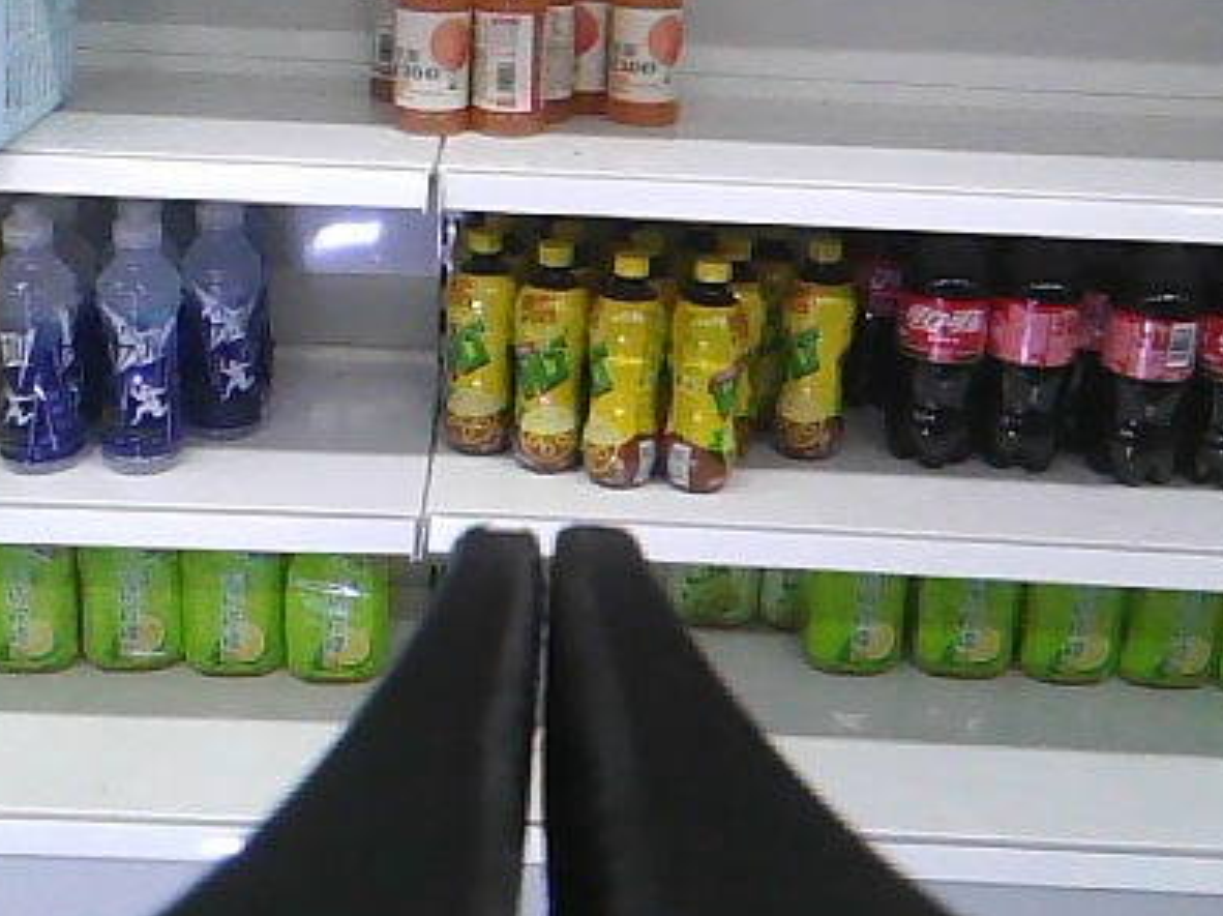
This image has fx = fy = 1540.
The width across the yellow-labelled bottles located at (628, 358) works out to 6.6 cm.
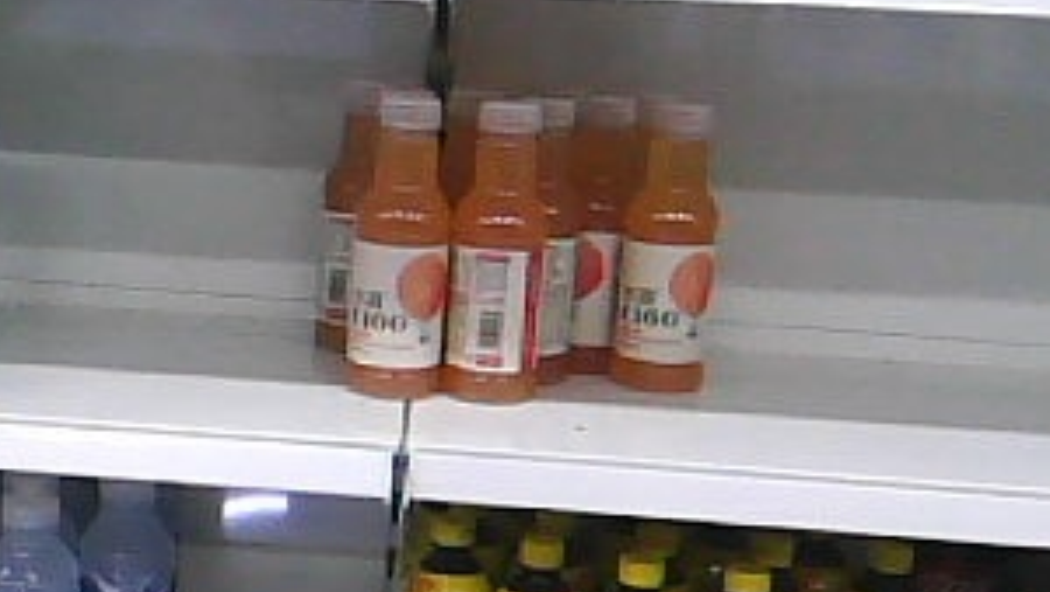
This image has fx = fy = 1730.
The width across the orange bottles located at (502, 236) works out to 5.9 cm.
